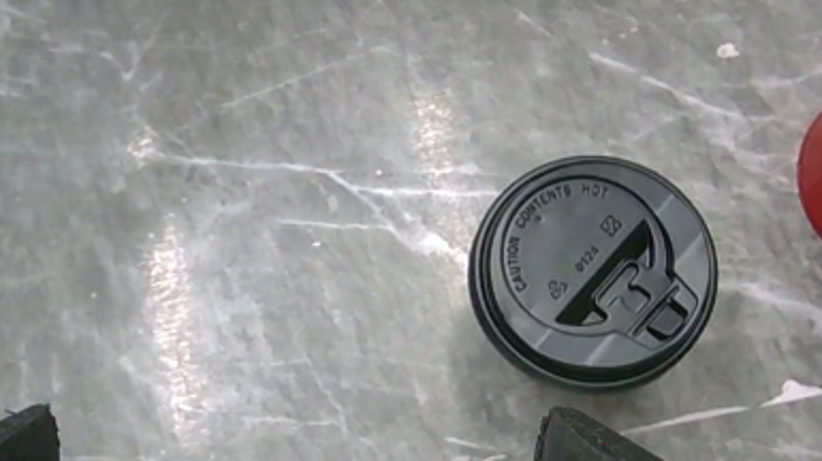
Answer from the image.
i need the depth for the black lid at (592, 257)
In centimeters, please.
Roughly 30.8 centimeters
What's the grasp width for the black lid at (592, 257)? In centimeters, please.
Roughly 8.6 centimeters
